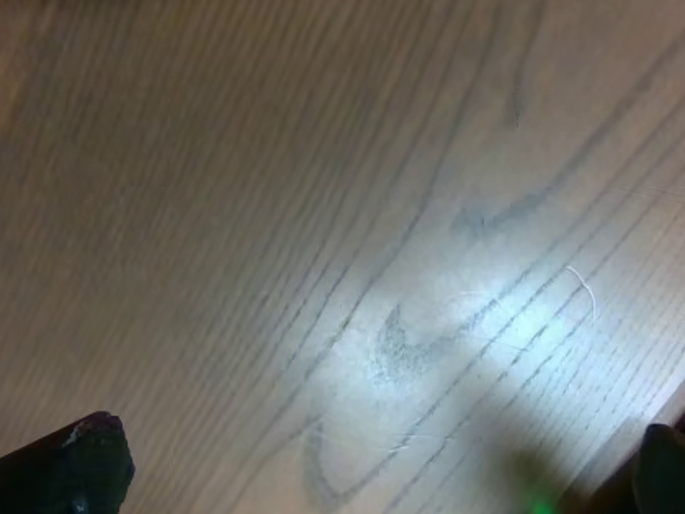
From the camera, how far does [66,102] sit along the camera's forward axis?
0.209 meters

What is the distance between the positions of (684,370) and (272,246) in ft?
0.800

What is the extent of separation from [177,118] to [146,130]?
1.3cm

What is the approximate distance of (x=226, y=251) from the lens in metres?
0.235

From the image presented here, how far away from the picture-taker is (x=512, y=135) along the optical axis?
0.235 m

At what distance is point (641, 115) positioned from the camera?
0.239 metres

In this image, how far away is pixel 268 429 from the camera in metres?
0.265

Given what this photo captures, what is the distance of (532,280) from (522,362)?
1.81 inches

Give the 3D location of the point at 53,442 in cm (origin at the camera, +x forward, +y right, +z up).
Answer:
(8.1, -4.3, -2.8)

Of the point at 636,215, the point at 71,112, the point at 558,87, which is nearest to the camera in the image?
the point at 71,112

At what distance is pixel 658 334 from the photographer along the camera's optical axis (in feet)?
0.919

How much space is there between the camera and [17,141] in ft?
0.691

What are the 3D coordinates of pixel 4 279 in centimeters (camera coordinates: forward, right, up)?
(22.6, -14.0, -0.9)

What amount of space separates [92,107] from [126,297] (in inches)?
3.11

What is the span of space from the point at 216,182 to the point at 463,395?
0.163 metres

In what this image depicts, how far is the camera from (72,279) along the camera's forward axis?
0.230 metres

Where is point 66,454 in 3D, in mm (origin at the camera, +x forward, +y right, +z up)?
(81, -41, -30)

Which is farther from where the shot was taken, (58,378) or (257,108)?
(58,378)

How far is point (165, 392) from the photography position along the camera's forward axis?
25.1 centimetres

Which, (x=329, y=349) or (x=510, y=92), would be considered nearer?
(x=510, y=92)

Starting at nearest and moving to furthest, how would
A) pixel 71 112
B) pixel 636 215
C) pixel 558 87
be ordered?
pixel 71 112 < pixel 558 87 < pixel 636 215

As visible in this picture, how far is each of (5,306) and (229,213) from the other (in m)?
0.102

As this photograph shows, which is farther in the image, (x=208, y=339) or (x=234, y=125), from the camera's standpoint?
(x=208, y=339)
